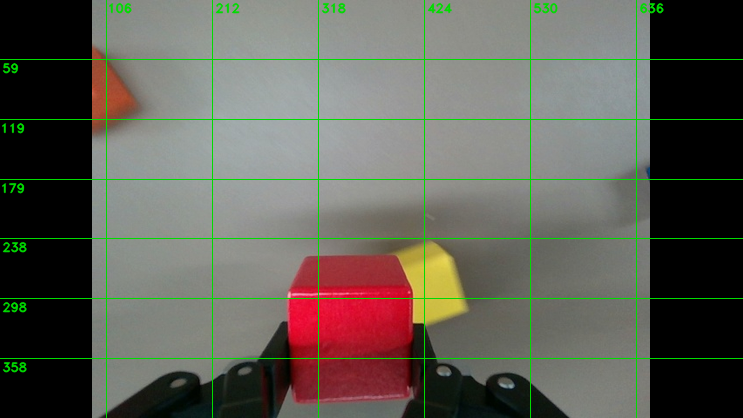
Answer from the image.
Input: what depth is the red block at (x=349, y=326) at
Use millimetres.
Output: The camera is 135 millimetres from the red block at (x=349, y=326).
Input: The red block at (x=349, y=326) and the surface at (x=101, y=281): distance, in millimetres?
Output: About 270 millimetres.
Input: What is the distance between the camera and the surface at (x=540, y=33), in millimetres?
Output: Maybe 286 millimetres.
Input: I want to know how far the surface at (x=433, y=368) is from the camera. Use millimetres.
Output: Approximately 115 millimetres.
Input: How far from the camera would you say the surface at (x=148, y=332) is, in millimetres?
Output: Looks like 296 millimetres.
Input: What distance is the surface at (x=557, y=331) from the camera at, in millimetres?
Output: Close to 325 millimetres.
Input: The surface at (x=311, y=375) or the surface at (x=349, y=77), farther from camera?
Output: Probably the surface at (x=349, y=77).
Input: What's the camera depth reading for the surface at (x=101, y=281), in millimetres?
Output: Roughly 287 millimetres from the viewpoint.
